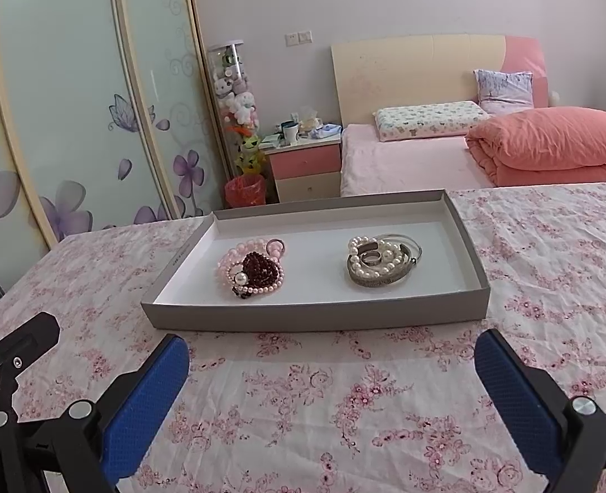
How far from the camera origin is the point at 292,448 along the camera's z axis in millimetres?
201

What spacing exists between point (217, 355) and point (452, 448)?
20.5cm

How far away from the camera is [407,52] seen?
6.071 feet

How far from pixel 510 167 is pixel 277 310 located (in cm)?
108.0

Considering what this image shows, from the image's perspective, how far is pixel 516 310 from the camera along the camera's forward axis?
0.255m

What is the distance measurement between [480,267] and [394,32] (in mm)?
2147

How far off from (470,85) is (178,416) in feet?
7.627

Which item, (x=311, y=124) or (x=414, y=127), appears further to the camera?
(x=311, y=124)

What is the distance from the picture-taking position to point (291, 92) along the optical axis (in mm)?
2150

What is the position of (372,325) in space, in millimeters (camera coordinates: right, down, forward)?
(57, 66, 276)

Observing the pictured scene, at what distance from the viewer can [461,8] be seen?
167.7 centimetres

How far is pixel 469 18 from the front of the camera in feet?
5.578

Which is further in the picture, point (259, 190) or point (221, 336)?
point (259, 190)

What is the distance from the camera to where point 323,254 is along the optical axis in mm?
395

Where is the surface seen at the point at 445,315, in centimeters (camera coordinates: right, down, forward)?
(11.5, 5.7, 25.9)

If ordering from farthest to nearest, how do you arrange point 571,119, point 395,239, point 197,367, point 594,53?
point 594,53 > point 571,119 > point 395,239 > point 197,367

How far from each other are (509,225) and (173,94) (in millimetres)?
1914

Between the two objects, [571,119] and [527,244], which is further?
[571,119]

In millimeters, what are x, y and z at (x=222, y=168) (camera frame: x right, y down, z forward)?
(-585, -559, 2408)

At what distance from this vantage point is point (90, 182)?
1.175m

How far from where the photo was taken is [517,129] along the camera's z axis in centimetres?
99.8

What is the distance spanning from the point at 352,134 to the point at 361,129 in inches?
4.18

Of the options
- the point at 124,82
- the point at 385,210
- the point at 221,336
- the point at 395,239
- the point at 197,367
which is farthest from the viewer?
the point at 124,82
